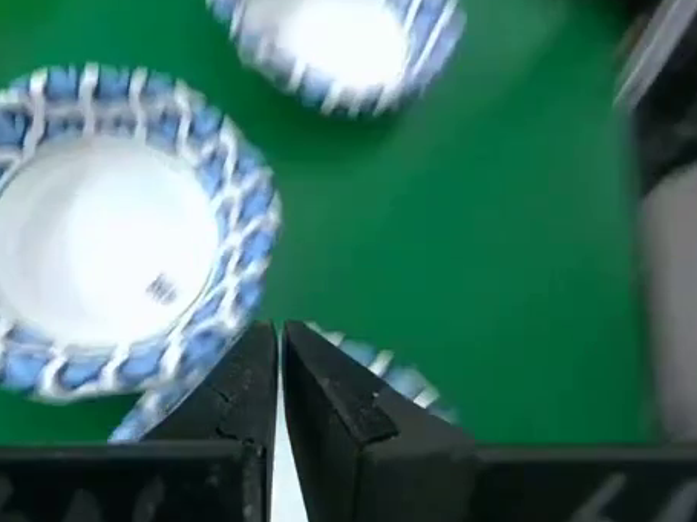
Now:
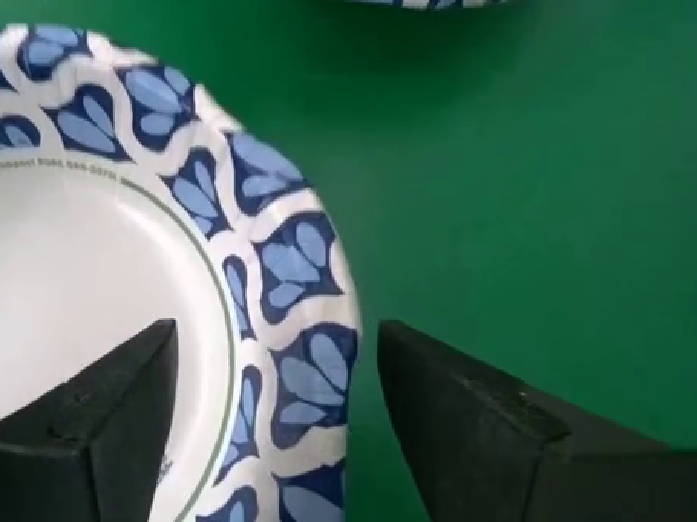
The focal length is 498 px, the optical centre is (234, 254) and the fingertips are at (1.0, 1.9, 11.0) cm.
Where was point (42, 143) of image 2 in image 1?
[135, 135]
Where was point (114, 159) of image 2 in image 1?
[169, 154]
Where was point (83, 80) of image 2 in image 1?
[169, 109]
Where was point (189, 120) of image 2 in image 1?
[214, 139]
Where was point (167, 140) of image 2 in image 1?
[202, 147]
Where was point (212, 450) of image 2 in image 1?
[190, 302]
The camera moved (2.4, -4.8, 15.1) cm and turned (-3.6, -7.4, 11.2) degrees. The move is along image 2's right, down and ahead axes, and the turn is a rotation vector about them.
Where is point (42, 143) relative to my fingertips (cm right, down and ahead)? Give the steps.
Match in image 1: (135, 135)
Lens distortion: small
With the camera's turn undone = (135, 135) rotated by (3.6, 7.4, -11.2) degrees = (175, 120)
Shift in x = 175 - 42 = 133 px
Pixels from centre = 175 - 234 = -59 px
Depth = (focal length × move right - pixels from centre × move ahead) / shift = (498 × 2.4 - (-59) × 15.1) / 133 = (1195.2 - (-890.9)) / 133 = 2086.1 / 133 = 15.7 cm
Right of the camera = (x - centre x) × depth / focal length = (42 - 234) × 15.7 / 498 = -6.1 cm
Down from the camera = (y - centre y) × depth / focal length = (143 - 254) × 15.7 / 498 = -3.5 cm
From the fingertips = (right, down, depth) - fingertips = (-6.1, -3.5, 15.7) - (1.0, 1.9, 11.0) = (-7.1, -5.4, 4.7) cm
Would closing now pinch that exact spot? no
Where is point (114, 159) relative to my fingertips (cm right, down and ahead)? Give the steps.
Match in image 1: (169, 154)
Lens distortion: small
With the camera's turn undone = (169, 154) rotated by (3.6, 7.4, -11.2) degrees = (212, 131)
Shift in x = 212 - 114 = 98 px
Pixels from centre = 212 - 234 = -22 px
Depth = (focal length × move right - pixels from centre × move ahead) / shift = (498 × 2.4 - (-22) × 15.1) / 98 = (1195.2 - (-332.2)) / 98 = 1527.4 / 98 = 15.6 cm
Right of the camera = (x - centre x) × depth / focal length = (114 - 234) × 15.6 / 498 = -3.8 cm
Down from the camera = (y - centre y) × depth / focal length = (159 - 254) × 15.6 / 498 = -3.0 cm
From the fingertips = (right, down, depth) - fingertips = (-3.8, -3.0, 15.6) - (1.0, 1.9, 11.0) = (-4.8, -4.9, 4.6) cm
Would closing now pinch that exact spot? no
